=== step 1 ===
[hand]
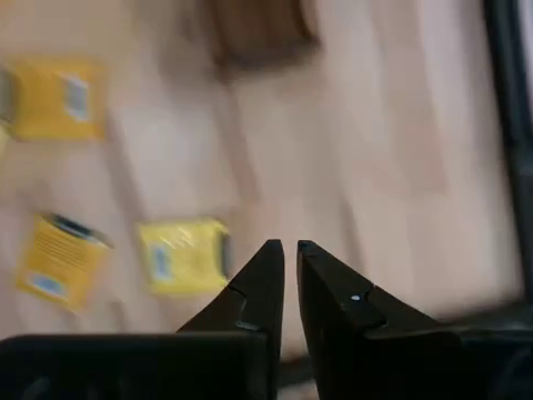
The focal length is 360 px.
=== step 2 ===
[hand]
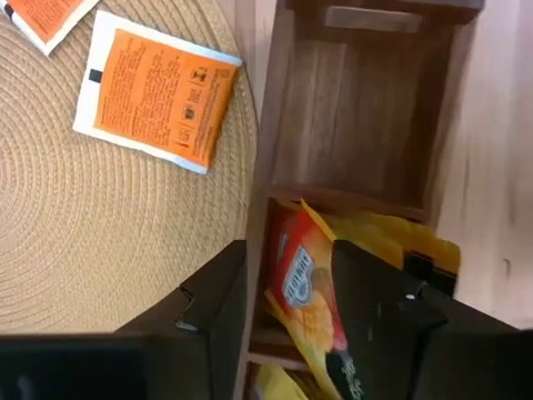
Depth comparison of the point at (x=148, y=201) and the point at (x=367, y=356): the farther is the point at (x=148, y=201).
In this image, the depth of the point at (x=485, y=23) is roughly 180 millimeters.
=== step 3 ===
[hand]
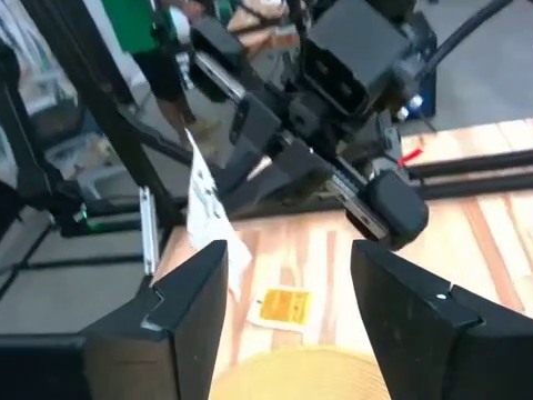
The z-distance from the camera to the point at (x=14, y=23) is 2346 millimeters.
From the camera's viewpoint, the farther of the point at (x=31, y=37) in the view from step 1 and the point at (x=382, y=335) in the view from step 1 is the point at (x=31, y=37) in the view from step 1.
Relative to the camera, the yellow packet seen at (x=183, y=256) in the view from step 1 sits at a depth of 315 millimeters.
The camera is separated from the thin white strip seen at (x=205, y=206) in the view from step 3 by 189 millimeters.
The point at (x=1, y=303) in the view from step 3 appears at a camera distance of 2009 millimeters.
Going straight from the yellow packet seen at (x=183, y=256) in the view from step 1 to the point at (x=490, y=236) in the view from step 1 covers 278 millimeters.
